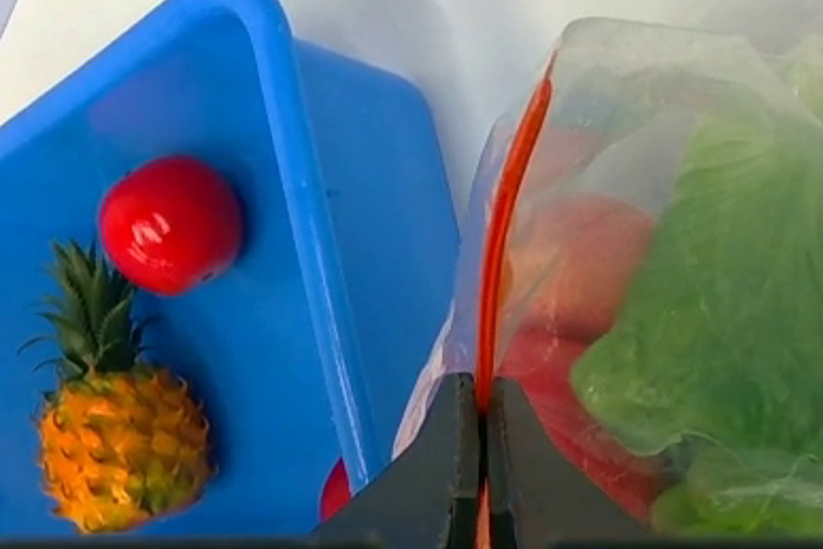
To fit around the red fruit at pixel (171, 224), the fingers should spread 79 mm.
The distance between the lens and the blue tub at pixel (298, 347) is 512 mm.
